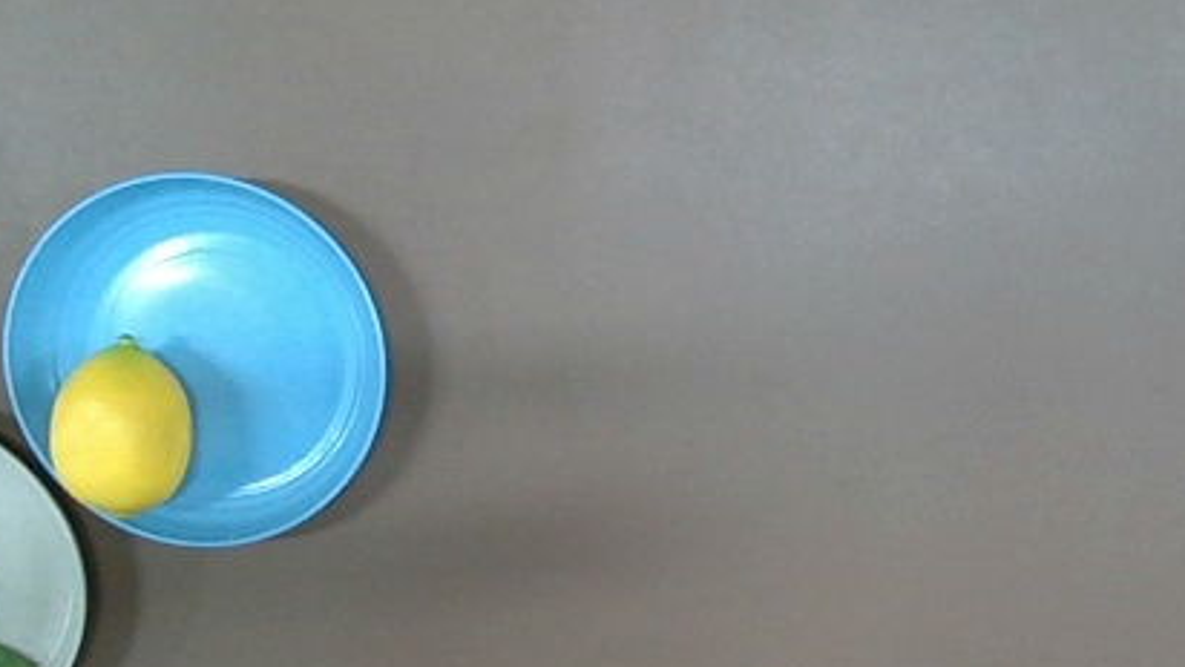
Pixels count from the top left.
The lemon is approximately 7.3 centimetres in width.
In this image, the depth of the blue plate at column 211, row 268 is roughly 59.8 centimetres.
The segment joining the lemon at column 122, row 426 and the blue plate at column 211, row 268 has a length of 9.9 centimetres.
